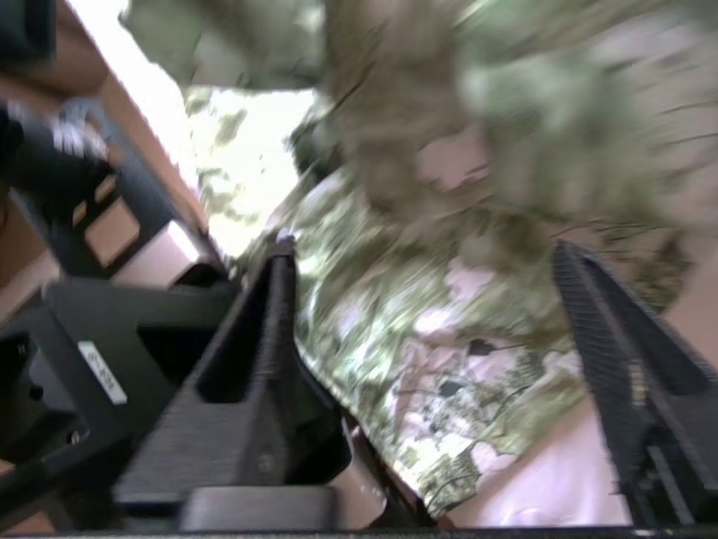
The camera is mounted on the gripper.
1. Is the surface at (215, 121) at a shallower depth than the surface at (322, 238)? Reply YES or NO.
NO
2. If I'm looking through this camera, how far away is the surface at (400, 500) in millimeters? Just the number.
439
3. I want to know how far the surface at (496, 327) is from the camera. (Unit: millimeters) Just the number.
352
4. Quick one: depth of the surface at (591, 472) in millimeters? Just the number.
337
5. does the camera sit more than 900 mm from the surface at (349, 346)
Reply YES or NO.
NO
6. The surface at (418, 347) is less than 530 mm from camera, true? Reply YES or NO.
YES
